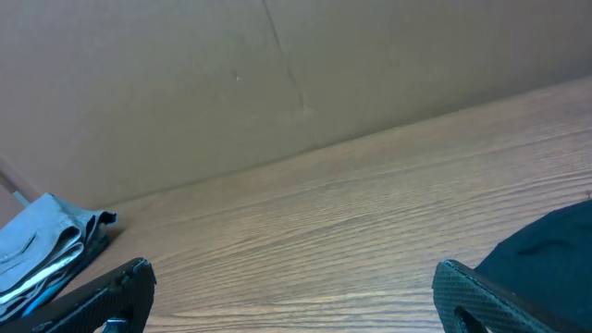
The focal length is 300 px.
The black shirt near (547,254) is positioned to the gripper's right.
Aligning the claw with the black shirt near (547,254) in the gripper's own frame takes 216mm to the right and 103mm down.
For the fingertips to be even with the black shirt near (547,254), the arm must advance 129mm.
